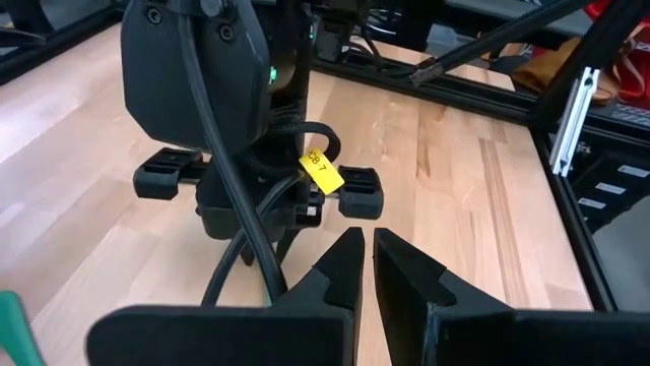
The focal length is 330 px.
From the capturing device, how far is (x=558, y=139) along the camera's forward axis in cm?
47.6

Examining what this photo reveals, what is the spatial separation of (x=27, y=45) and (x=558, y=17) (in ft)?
2.32

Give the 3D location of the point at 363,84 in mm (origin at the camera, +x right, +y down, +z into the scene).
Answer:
(58, -167, 543)

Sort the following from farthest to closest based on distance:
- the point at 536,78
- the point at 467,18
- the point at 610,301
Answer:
the point at 536,78
the point at 467,18
the point at 610,301

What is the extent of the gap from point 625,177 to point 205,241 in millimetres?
670

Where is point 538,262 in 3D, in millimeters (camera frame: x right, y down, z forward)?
(229, 83, 354)

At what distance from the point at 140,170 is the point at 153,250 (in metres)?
0.09

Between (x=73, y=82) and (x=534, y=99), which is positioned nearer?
(x=73, y=82)

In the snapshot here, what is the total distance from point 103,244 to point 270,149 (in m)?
0.21

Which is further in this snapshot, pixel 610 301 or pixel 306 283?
pixel 610 301

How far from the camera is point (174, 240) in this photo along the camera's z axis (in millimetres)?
300

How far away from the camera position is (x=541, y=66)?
121.5cm

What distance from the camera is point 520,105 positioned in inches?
22.07

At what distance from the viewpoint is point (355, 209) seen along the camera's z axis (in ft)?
0.72

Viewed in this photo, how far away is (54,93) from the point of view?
0.41m

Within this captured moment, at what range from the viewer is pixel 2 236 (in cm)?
27.8

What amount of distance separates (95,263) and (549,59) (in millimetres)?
1451

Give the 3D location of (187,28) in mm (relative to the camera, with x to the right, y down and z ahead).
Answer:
(-52, -58, 121)

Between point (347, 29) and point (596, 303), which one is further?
point (347, 29)

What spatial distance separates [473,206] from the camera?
0.40m

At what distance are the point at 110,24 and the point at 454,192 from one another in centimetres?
60.4

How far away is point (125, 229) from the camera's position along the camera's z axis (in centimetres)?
30.0

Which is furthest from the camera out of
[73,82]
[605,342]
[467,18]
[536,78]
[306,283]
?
[536,78]
